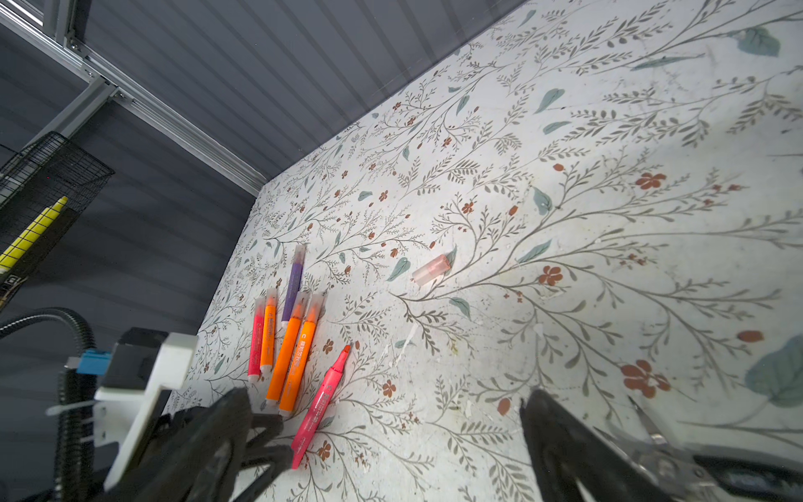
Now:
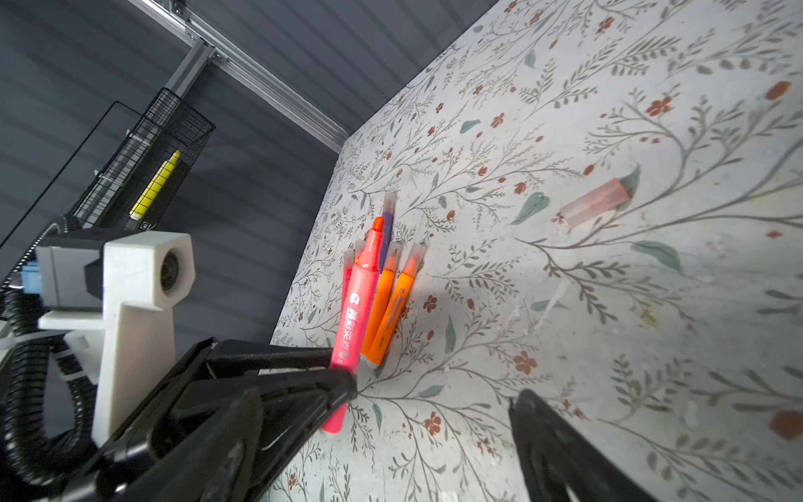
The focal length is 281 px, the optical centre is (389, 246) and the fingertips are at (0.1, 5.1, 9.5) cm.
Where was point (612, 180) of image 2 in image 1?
[442, 255]
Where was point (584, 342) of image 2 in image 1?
[422, 369]
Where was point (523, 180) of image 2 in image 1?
[396, 247]
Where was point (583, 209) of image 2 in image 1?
[425, 274]
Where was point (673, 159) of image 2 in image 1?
[471, 244]
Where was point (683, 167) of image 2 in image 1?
[475, 250]
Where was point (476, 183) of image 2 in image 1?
[367, 244]
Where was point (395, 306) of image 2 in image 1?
[300, 350]
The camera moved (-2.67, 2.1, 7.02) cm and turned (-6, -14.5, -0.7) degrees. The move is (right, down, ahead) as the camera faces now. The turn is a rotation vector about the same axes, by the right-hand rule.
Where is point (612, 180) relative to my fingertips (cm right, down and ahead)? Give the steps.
Same point in image 1: (442, 255)
Lens distortion: small
Without the rotation = (442, 255) rotated by (6, 14.5, 0.7) degrees = (521, 226)
Shift in x = 521 - 612 = -91 px
Pixels from centre = 521 - 389 = 132 px
Depth = (focal length × move right - pixels from centre × move ahead) / shift = (281 × (-2.67) - 132 × 7.02) / (-91) = (-750.27 - 926.64) / (-91) = -1676.91 / (-91) = 18.4 cm
Right of the camera ≈ 14.7 cm
Down from the camera ≈ -4.1 cm
Offset = (right, down, depth) - fingertips = (14.7, -4.1, 18.4) - (0.1, 5.1, 9.5) = (14.6, -9.2, 8.9) cm
Between the fingers? no
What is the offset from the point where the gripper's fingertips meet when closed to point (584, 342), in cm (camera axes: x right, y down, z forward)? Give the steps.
Same point in image 1: (422, 369)
Lens distortion: small
Without the rotation = (422, 369) rotated by (6, 14.5, 0.7) degrees = (494, 343)
Shift in x = 494 - 584 = -90 px
Pixels from centre = 494 - 389 = 105 px
Depth = (focal length × move right - pixels from centre × move ahead) / shift = (281 × (-2.67) - 105 × 7.02) / (-90) = (-750.27 - 737.1) / (-90) = -1487.37 / (-90) = 16.5 cm
Right of the camera ≈ 11.5 cm
Down from the camera ≈ 5.3 cm
Offset = (right, down, depth) - fingertips = (11.5, 5.3, 16.5) - (0.1, 5.1, 9.5) = (11.4, 0.2, 7.0) cm
Between the fingers? no
